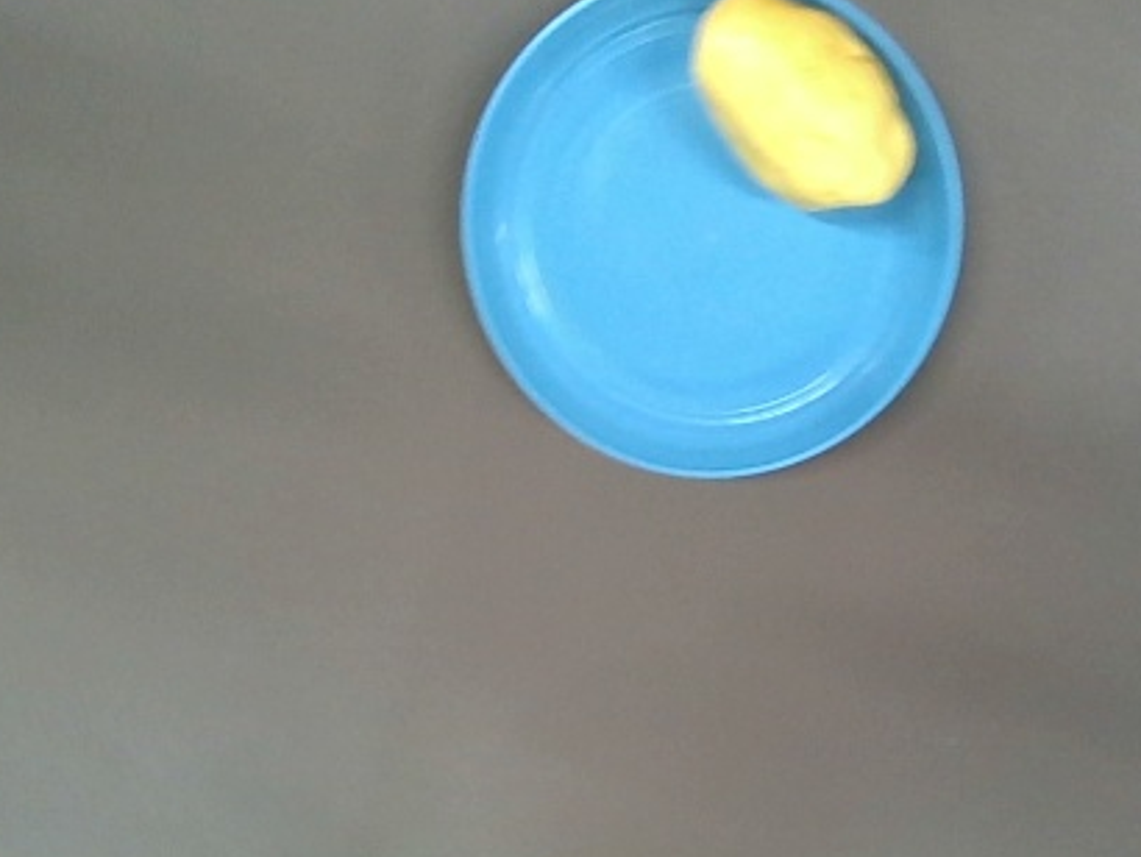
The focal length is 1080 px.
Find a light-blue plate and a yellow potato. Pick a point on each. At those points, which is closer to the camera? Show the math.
Light-blue plate: pixel (711, 329), depth ≈ 46.3 cm
Yellow potato: pixel (791, 84), depth ≈ 37.8 cm
Depths: 37.8 < 46.3
Closer: yellow potato
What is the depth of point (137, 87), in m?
0.446
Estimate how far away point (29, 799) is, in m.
0.629
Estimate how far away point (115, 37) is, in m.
0.438
